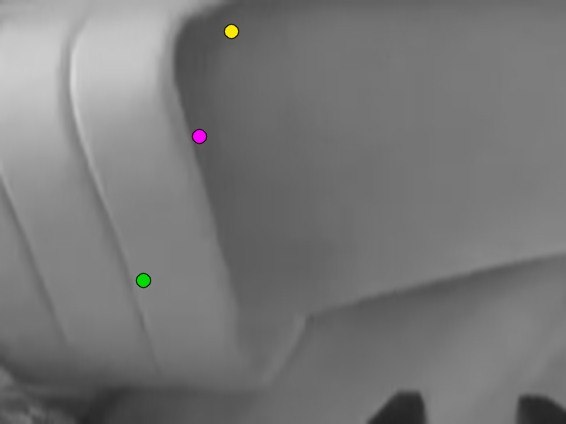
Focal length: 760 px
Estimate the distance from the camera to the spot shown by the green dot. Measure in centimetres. about 18.1 cm
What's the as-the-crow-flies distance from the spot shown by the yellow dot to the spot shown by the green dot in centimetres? about 6.1 cm
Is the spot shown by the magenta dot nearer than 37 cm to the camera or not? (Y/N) Y
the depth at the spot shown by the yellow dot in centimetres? about 18.2 cm
